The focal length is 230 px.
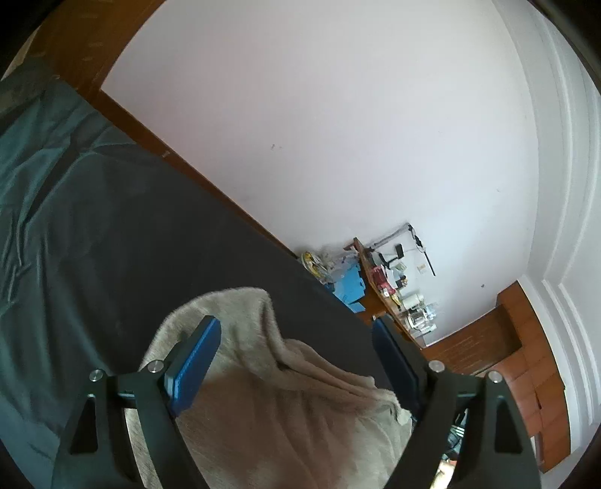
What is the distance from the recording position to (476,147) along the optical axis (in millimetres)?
1221

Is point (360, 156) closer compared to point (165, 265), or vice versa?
point (165, 265)

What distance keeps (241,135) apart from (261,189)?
0.399m

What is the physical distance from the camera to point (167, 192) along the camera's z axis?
0.250 meters

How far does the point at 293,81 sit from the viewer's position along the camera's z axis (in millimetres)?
1042

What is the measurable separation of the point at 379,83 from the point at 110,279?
61.01 inches

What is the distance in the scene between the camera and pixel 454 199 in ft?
5.111

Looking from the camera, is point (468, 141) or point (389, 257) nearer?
point (468, 141)

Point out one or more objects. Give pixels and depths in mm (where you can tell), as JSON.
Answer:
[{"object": "dark bed", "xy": [112, 263], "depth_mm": 161}, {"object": "beige fleecy towel", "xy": [285, 406]}]

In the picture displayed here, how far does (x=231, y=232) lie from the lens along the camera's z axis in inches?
12.40

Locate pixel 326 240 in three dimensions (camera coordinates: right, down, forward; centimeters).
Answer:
(27.5, -15.8, 183.4)

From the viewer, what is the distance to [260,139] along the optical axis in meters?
1.286

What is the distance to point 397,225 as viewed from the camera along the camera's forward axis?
1745 millimetres

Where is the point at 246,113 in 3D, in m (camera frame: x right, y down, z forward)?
(-0.271, -0.870, 1.163)

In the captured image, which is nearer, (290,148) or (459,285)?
(290,148)

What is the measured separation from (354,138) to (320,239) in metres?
0.834

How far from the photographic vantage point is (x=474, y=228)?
174.7 cm

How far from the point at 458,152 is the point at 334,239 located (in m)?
1.255
